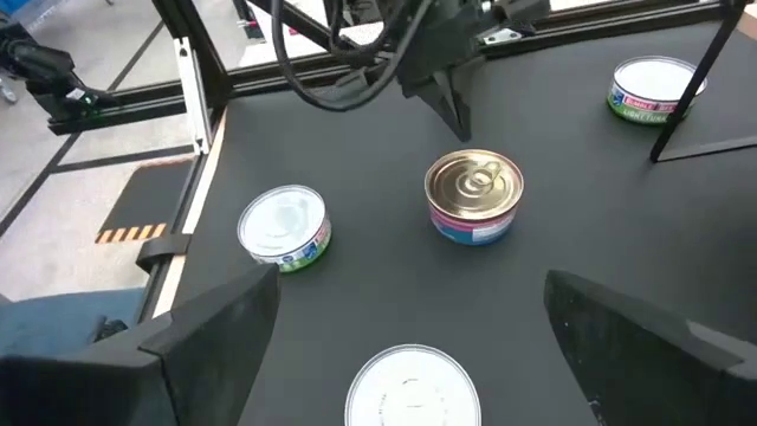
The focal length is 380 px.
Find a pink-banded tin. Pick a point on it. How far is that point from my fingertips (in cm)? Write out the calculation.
Where the fingertips would meet: pixel (417, 280), depth ≈ 10.9 cm
Pink-banded tin: pixel (476, 197), depth ≈ 33.2 cm
Forward = object depth - fingertip depth = 33.2 - 10.9 = 22.3 cm
Right of the fingertips ≈ 7.3 cm
Down from the fingertips ≈ -3.5 cm
Distance = √(forward² + right² + down²) = √(22.3² + 7.3² + (-3.5)²) = 23.7 cm
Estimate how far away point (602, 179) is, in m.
0.374
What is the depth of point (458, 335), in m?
0.300
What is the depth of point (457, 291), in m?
0.324
